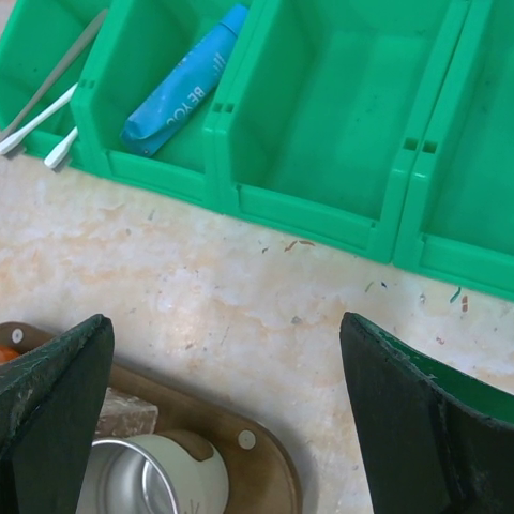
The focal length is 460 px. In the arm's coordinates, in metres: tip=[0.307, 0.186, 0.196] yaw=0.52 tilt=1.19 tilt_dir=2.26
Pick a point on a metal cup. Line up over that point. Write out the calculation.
Metal cup: pixel (183, 477)
Where the gripper would land: (333, 363)
Error right in the image ≈ -0.064 m
Error up in the image ≈ -0.062 m
Image right, in the arm's axes = (cos(yaw), sin(yaw)) = (cos(0.52), sin(0.52)) = (0.868, 0.497)
Image up, in the arm's axes = (-sin(yaw), cos(yaw)) = (-0.497, 0.868)
Move = error right · image right + error up · image up = -0.064 · (0.868, 0.497) + (-0.062) · (-0.497, 0.868) = (-0.025, -0.086) m
Goal = tip + move = (0.307, 0.186) + (-0.025, -0.086) = (0.282, 0.100) m
Distance to move = √((-0.025)² + (-0.086)²) = 0.090 m
Lined up before moving (within 0.02 m)? 0.090 ≥ 0.02, so no
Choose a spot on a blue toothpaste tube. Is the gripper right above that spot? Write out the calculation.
Blue toothpaste tube: pixel (177, 96)
Where the gripper would land: (333, 363)
Error right in the image ≈ -0.106 m
Error up in the image ≈ 0.208 m
Image right, in the arm's axes = (cos(yaw), sin(yaw)) = (cos(0.52), sin(0.52)) = (0.868, 0.497)
Image up, in the arm's axes = (-sin(yaw), cos(yaw)) = (-0.497, 0.868)
Move = error right · image right + error up · image up = -0.106 · (0.868, 0.497) + 0.208 · (-0.497, 0.868) = (-0.195, 0.128) m
Goal = tip + move = (0.307, 0.186) + (-0.195, 0.128) = (0.112, 0.314) m
Distance to move = √((-0.195)² + 0.128²) = 0.233 m
Lined up (within 0.02 m)? 0.233 ≥ 0.02, so no
